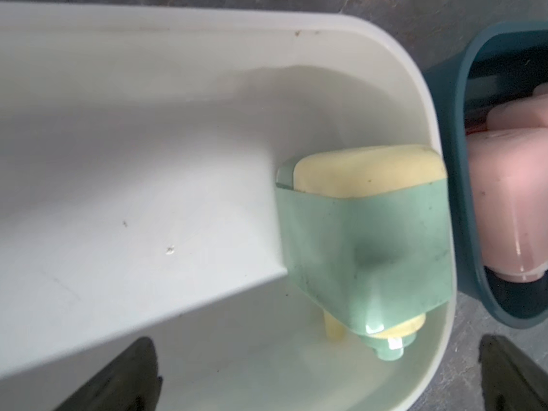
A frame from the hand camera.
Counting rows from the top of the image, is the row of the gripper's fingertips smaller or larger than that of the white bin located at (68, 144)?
Larger.
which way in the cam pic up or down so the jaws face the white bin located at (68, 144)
Up.
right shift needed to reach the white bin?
No.
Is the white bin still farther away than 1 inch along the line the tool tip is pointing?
Yes.
